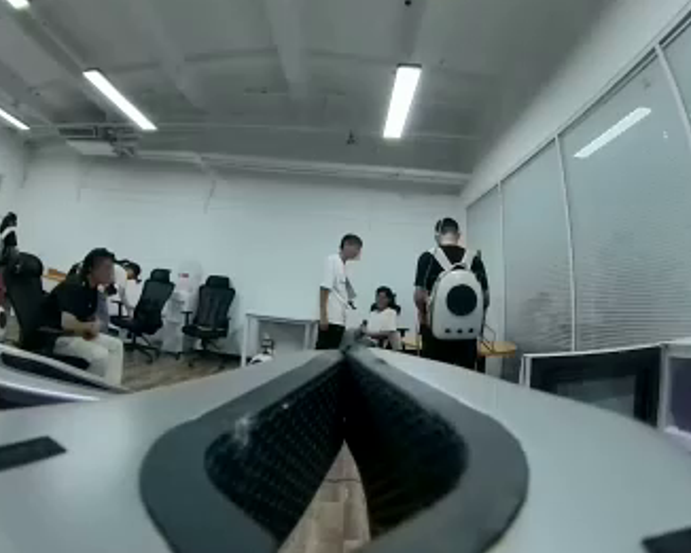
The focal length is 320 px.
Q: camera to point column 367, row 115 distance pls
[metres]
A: approximately 3.962m
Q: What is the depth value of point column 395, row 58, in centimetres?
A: approximately 289.8cm
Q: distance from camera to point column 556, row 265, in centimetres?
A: approximately 212.2cm
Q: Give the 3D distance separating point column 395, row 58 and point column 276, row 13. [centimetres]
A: approximately 136.7cm
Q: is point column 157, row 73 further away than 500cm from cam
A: nope
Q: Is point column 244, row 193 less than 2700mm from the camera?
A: nope
